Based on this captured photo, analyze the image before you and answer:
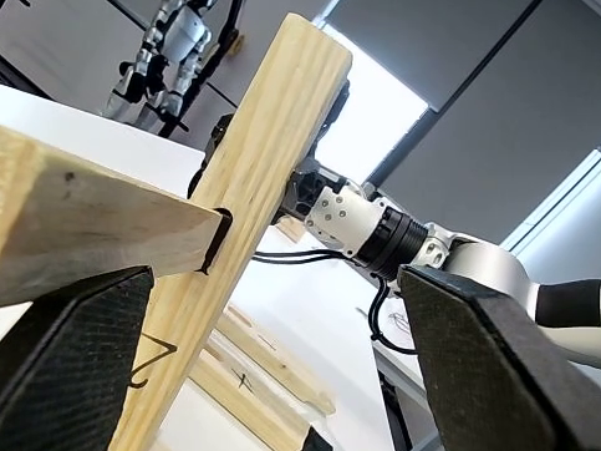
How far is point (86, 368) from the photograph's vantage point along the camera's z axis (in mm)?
62

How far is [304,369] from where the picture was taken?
38.3cm

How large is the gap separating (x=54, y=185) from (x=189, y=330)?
129 millimetres

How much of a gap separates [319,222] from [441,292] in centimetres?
26.6

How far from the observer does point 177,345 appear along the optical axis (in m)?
0.178

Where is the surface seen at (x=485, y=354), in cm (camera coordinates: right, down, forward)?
(3.0, 2.1, 6.3)

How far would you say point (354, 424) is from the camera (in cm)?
41.0

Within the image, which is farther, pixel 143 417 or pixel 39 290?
pixel 143 417

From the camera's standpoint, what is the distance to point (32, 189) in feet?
0.199

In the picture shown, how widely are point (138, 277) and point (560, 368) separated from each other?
0.079 metres

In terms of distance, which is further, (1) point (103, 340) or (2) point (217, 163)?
(2) point (217, 163)

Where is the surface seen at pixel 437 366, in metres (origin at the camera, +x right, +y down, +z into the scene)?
(0.028, 0.030, 0.079)

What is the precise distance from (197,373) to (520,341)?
0.257 m

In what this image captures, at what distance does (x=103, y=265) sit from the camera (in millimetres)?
85

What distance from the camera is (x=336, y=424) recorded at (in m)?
0.381

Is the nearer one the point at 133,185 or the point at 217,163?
the point at 133,185

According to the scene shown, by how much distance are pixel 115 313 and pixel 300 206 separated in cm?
26.7

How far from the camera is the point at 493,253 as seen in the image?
0.335 m

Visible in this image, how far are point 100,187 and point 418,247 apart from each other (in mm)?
307

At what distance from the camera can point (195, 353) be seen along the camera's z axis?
0.181m

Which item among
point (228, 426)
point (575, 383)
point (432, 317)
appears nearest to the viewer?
point (575, 383)

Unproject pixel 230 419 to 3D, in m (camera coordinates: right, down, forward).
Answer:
(-0.051, 0.143, 0.268)

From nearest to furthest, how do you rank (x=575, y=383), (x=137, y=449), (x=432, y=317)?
(x=575, y=383) < (x=432, y=317) < (x=137, y=449)
